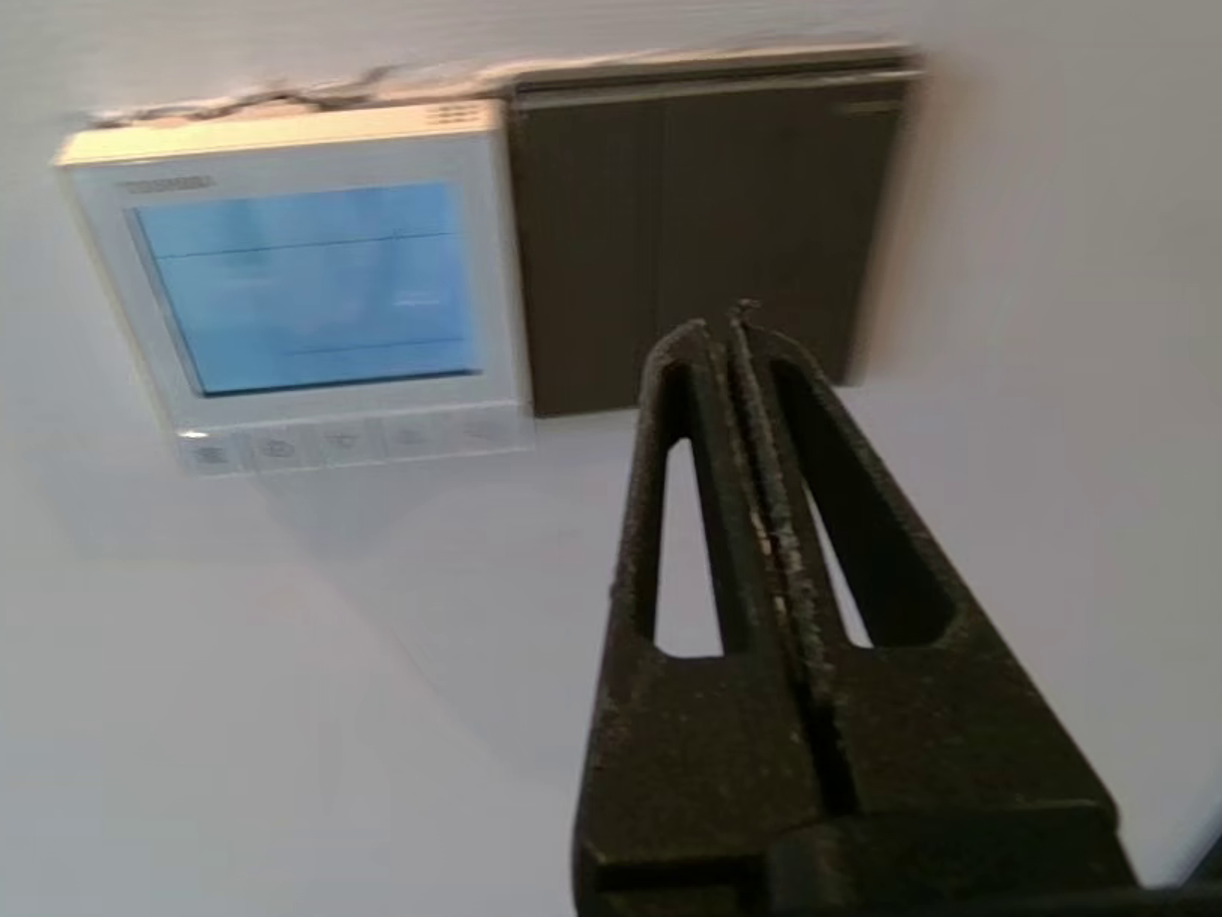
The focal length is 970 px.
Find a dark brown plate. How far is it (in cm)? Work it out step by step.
Position in the image: (705, 230)
Opposite edges: (520, 252), (876, 221)
Size in pixels = √((876 − 520)² + (252 − 221)²) = 357 px
Real size ≈ 8.9 cm
Distance from the camera = focal length × real size / size in pixels = 970 × 8.9 / 357 = 24.2 cm
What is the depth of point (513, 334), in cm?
25.0
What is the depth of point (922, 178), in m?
0.24
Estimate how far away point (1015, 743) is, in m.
0.08
